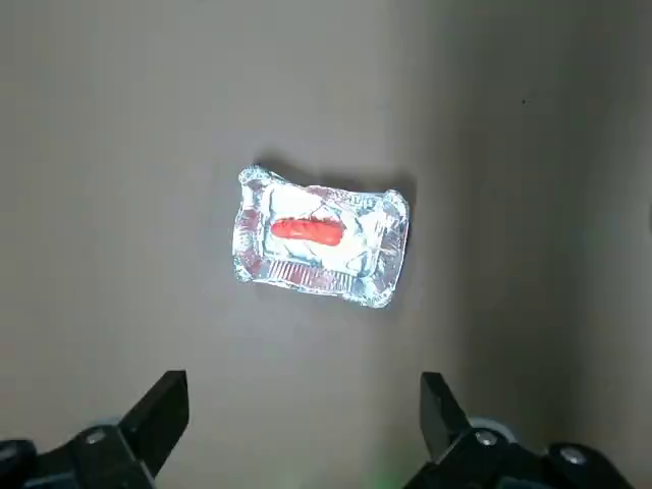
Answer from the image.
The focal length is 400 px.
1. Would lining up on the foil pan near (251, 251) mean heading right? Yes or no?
No.
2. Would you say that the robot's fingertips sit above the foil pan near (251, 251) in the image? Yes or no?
No.
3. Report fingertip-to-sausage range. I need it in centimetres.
38.0 centimetres in a straight line.
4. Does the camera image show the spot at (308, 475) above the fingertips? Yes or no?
No.
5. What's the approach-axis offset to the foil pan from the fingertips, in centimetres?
Close to 37.2 centimetres.
